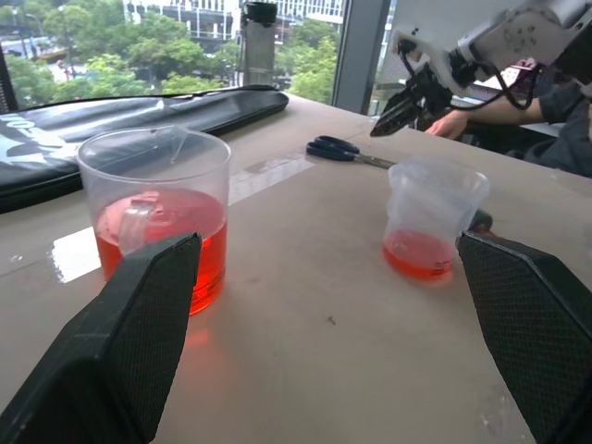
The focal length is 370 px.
1. From the camera's view, which way should the red liquid not be slid if it is meant to get closer to the scissors sideways: right or left?
Right.
2. For someone standing across from the camera and looking straight back at it, is the scissors to the right or left of the red liquid?
Right.
3. Using the usual image convention with the origin at the top-left corner, which has a greater row index: the scissors or the red liquid?
The red liquid.
